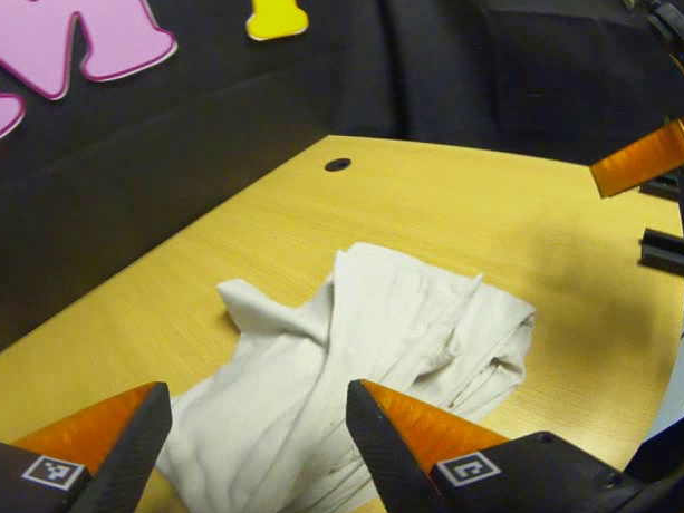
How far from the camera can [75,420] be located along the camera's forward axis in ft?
0.263

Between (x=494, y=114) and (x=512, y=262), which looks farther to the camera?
(x=494, y=114)

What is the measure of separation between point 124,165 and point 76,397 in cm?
37.1

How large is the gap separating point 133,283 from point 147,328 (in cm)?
12.4

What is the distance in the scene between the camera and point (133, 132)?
408 millimetres

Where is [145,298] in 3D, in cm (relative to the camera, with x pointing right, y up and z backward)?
(-27.8, -7.4, -45.4)

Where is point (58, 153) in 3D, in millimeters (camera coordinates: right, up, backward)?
(-353, 147, -329)

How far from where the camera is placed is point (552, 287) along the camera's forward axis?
35.3 centimetres

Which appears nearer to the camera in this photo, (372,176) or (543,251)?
(543,251)

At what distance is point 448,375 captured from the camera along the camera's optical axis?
0.288 metres

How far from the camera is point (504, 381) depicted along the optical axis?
0.270m

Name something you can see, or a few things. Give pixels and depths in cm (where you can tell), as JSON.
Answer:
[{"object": "black wall", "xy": [461, 21], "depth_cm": 65.2}, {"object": "trousers", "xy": [327, 378]}, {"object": "wooden table", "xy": [516, 212], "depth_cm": 47.3}]

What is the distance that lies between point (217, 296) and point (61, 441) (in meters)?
0.381

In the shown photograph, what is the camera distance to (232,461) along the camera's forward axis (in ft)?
0.809

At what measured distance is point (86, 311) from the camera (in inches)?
17.38

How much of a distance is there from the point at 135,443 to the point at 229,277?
398 mm

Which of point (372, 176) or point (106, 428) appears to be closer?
point (106, 428)

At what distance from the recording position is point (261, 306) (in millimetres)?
323
